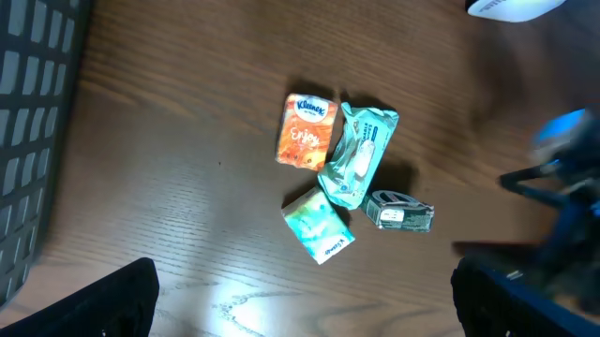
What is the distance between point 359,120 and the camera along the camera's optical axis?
325mm

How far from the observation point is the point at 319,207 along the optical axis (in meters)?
0.332

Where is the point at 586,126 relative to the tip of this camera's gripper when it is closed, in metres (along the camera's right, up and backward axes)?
(0.185, 0.061, -0.100)

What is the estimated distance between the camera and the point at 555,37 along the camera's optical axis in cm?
38.3

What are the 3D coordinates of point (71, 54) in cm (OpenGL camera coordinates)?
(-20.6, 10.2, -26.9)

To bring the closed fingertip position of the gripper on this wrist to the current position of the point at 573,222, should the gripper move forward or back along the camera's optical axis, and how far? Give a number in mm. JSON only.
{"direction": "forward", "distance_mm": 119}

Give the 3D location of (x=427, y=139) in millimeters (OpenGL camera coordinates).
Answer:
(155, 37, -376)

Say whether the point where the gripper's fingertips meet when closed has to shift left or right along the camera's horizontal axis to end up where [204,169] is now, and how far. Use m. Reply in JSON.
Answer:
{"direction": "left", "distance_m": 0.105}

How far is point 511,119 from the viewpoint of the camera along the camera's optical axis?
393 millimetres

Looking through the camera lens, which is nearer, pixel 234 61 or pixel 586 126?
pixel 586 126

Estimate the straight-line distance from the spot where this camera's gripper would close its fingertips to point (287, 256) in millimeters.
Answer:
284

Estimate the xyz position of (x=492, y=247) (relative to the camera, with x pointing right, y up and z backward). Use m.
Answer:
(0.163, -0.067, -0.258)

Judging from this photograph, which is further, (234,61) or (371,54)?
(371,54)

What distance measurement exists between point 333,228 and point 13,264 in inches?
11.56

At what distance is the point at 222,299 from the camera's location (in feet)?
1.194

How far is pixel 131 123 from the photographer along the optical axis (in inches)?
12.21

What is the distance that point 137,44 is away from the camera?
0.978 ft

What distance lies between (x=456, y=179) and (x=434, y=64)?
0.149 m

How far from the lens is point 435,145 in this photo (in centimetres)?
38.0

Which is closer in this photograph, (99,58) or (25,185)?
(25,185)

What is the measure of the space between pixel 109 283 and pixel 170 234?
0.281m

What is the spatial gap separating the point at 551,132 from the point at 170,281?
0.386m

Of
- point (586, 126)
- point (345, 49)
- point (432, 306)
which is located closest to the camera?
point (586, 126)

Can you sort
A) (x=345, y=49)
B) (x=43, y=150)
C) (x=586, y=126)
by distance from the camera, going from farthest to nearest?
(x=345, y=49) > (x=43, y=150) > (x=586, y=126)

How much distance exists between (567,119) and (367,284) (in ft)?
0.929

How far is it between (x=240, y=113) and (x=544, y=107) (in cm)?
39.5

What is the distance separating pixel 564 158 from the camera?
208 mm
